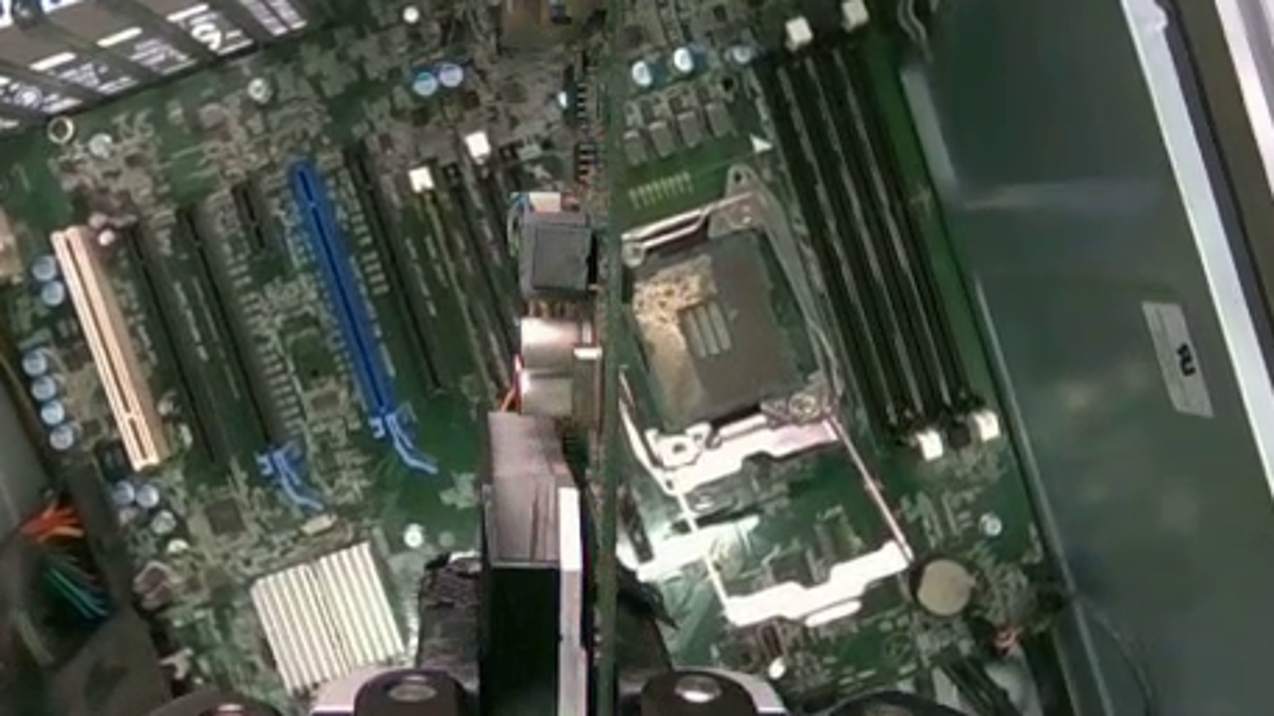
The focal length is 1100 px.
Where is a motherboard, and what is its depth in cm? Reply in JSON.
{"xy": [266, 285], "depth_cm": 38.2}
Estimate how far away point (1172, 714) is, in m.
0.335
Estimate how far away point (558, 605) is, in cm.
12.5
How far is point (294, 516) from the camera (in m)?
0.384
